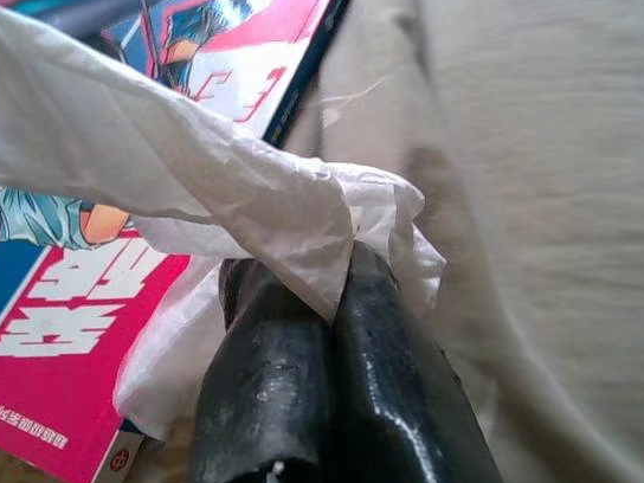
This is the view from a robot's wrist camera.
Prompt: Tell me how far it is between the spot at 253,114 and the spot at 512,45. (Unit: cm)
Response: Around 8.8 cm, point to point.

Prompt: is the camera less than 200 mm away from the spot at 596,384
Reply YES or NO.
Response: YES

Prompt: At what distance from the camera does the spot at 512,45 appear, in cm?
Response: Approximately 15.1 cm.

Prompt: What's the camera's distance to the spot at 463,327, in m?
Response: Approximately 0.118 m.

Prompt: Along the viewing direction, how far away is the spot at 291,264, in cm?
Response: I'd say 6.6 cm.

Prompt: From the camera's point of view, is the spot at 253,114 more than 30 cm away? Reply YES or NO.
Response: NO

